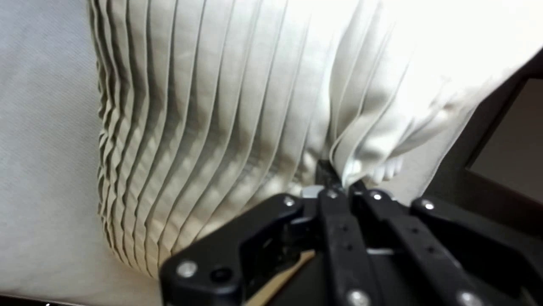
Question: Estimate depth: the spot at 408,114. (Unit: m)
Answer: 0.148m

Question: Say whether the spot at 216,108 sits closer to the lens than the spot at 329,274 does. (yes/no)
Answer: no

Question: If I'm looking through this camera, how far away is the spot at 360,61? (Unit: m)
Answer: 0.149m

Question: For the spot at 132,292 and the spot at 54,52, which is farther from the camera?
Answer: the spot at 132,292

Question: i need the depth for the spot at 60,171
(Unit: m)
Answer: 0.399m

Question: Please determine how far apart the spot at 360,61 and the spot at 329,274 are. (Unit: m)
Answer: 0.107m

